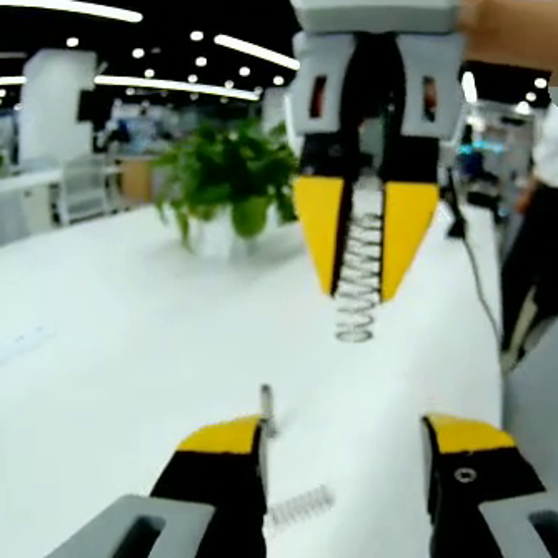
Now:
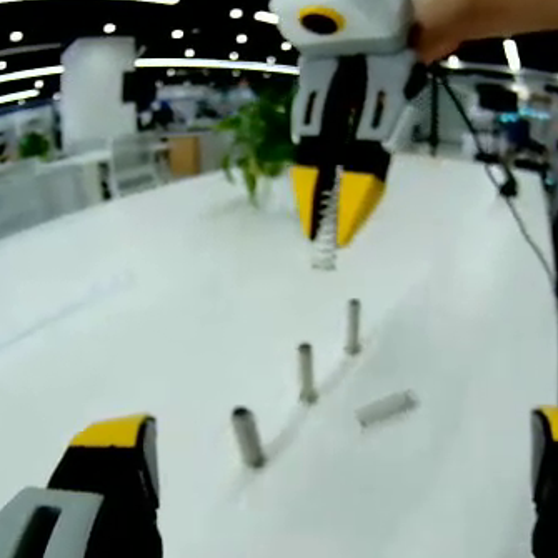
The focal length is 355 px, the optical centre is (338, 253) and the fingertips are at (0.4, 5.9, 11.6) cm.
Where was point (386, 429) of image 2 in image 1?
[300, 527]
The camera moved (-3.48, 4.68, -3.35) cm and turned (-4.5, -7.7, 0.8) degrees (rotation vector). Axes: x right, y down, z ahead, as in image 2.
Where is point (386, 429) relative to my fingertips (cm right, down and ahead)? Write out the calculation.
Match in image 1: (300, 527)
Lens distortion: too large to triangulate
Depth ~ 25.4 cm
Right of the camera ~ 3.8 cm
Down from the camera ~ 13.9 cm
Offset = (right, down, depth) - fingertips = (3.8, 13.9, 25.4) - (0.4, 5.9, 11.6) = (3.4, 8.0, 13.8) cm
Between the fingers? no
